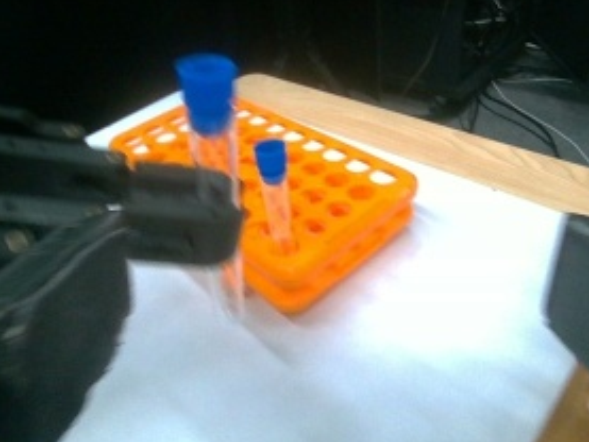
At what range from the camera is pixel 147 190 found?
15.6cm

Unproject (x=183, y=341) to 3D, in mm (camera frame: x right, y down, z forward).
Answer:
(-68, 74, 288)

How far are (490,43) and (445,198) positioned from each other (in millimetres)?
1592

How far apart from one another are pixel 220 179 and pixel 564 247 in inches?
3.89

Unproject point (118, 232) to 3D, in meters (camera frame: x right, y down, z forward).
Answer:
(-0.030, 0.002, 0.079)

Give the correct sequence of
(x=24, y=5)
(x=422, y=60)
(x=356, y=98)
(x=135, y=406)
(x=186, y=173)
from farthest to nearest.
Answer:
1. (x=356, y=98)
2. (x=422, y=60)
3. (x=24, y=5)
4. (x=135, y=406)
5. (x=186, y=173)

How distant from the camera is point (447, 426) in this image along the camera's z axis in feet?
0.754

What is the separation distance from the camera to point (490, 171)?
412 mm

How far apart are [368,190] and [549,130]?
4.841 ft

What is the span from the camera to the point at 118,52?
1.093 meters

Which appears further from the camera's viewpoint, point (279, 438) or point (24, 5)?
point (24, 5)

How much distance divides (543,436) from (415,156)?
0.285 metres

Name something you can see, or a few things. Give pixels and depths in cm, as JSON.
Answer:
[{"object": "orange rack", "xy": [351, 202], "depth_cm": 29.3}, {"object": "held tube", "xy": [209, 113], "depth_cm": 13.3}]

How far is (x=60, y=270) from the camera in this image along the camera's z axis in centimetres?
6.3

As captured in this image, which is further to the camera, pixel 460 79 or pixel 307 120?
pixel 460 79

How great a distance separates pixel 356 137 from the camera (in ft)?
1.587

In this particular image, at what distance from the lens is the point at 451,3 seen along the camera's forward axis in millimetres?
1372

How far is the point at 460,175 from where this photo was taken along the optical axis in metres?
0.411
